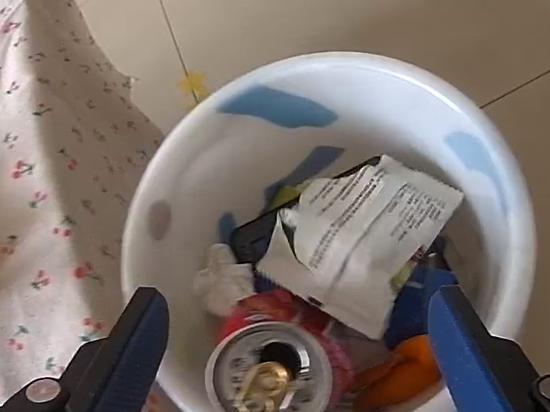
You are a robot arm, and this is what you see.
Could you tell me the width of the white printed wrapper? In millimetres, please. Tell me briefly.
68 mm or so.
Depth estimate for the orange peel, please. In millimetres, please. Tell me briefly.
Maybe 218 mm.
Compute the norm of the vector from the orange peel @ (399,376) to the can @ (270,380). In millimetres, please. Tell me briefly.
Approximately 78 mm.
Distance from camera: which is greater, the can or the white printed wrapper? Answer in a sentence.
It would be the white printed wrapper.
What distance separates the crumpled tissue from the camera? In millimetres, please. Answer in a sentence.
That's 260 mm.
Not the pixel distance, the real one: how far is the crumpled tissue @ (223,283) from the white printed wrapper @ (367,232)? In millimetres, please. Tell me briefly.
~85 mm
